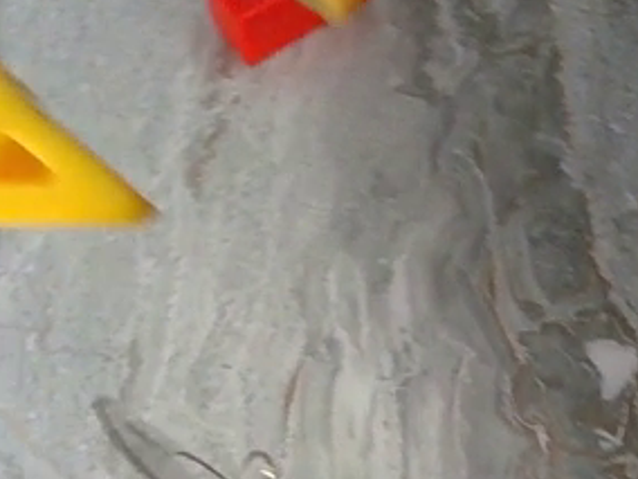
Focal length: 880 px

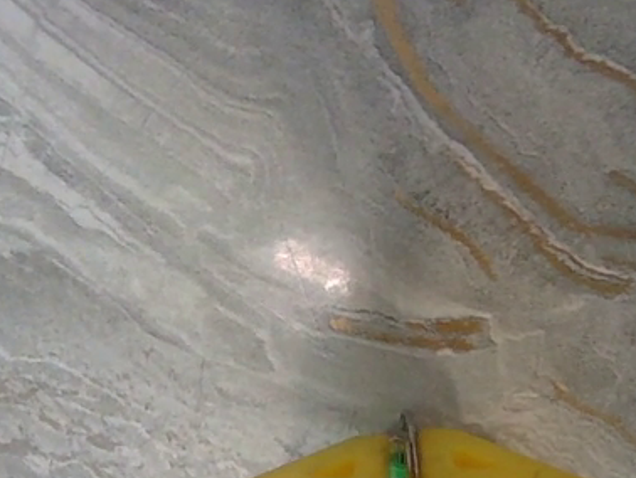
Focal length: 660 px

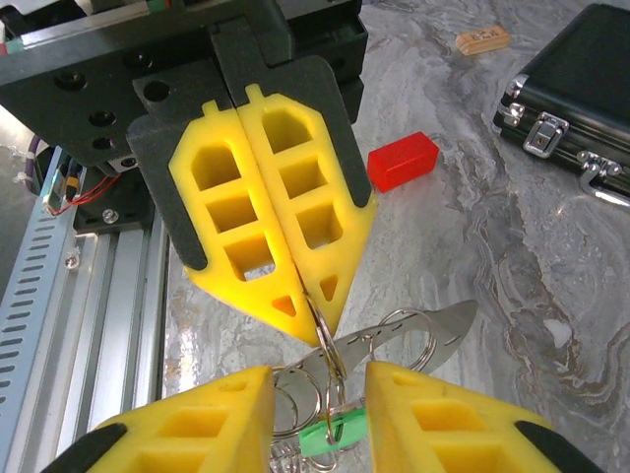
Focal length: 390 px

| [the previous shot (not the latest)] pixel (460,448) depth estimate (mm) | 83 |
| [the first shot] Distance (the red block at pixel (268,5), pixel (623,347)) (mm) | 179 |
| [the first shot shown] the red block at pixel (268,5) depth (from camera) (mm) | 335 |
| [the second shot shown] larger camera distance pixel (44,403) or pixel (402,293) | pixel (44,403) |
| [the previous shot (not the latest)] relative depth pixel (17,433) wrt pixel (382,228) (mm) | 38 |
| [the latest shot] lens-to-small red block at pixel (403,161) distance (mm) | 346 |
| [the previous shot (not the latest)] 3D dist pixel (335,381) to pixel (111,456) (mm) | 48 |
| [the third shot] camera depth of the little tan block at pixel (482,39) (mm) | 483 |
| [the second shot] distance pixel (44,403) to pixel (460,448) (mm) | 78 |
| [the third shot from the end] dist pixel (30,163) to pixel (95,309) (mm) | 237 |
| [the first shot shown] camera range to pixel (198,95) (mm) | 353 |
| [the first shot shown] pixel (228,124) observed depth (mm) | 347 |
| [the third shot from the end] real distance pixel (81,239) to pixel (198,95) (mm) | 73 |
